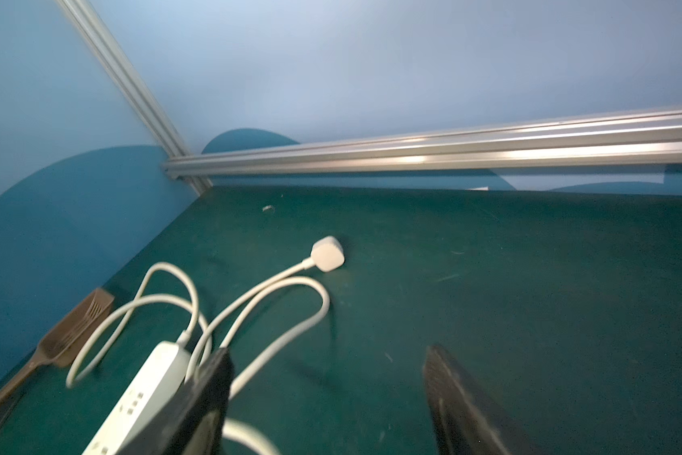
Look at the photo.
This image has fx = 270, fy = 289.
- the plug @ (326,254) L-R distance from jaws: 0.1 inches right
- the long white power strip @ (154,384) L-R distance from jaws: 6.8 inches left
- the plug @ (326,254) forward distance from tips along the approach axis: 8.2 inches
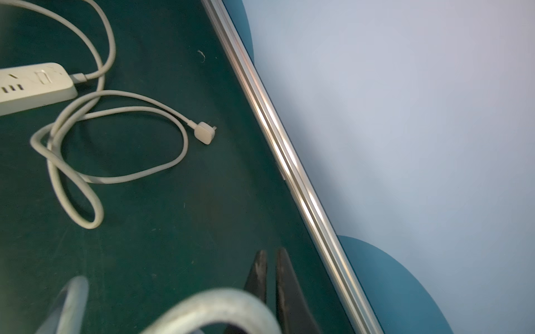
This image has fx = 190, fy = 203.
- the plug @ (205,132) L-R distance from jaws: 4.7 inches left
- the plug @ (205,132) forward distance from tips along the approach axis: 10.6 inches
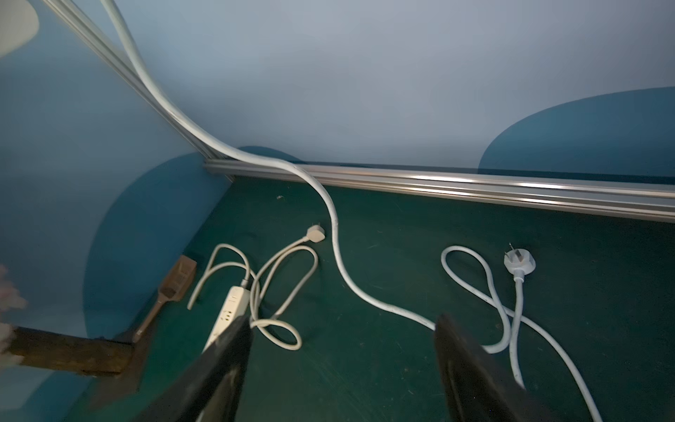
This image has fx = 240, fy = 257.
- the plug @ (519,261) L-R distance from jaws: 10.6 inches right
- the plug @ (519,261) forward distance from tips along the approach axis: 8.6 inches
